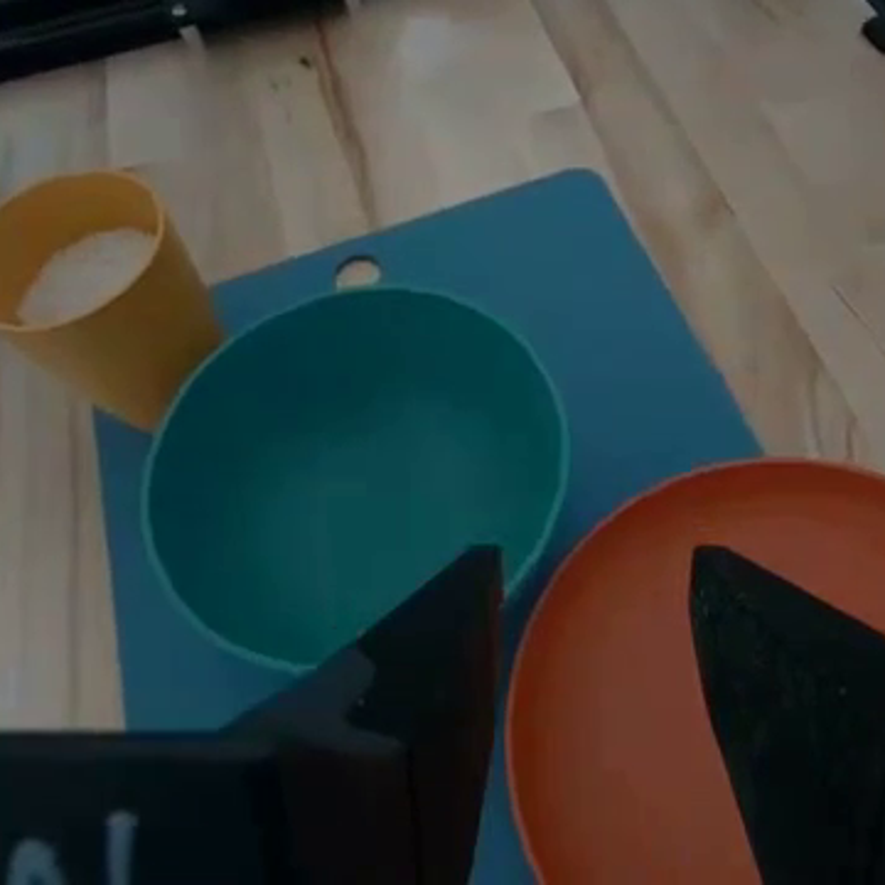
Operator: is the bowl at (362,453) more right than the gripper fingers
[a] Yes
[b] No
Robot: [b]
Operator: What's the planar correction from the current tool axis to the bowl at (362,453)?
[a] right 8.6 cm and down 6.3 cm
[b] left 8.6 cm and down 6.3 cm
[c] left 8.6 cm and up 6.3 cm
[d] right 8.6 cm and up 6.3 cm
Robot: [b]
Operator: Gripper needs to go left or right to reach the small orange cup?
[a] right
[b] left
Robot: [b]
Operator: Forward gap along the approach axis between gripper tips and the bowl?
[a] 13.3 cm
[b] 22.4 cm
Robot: [b]
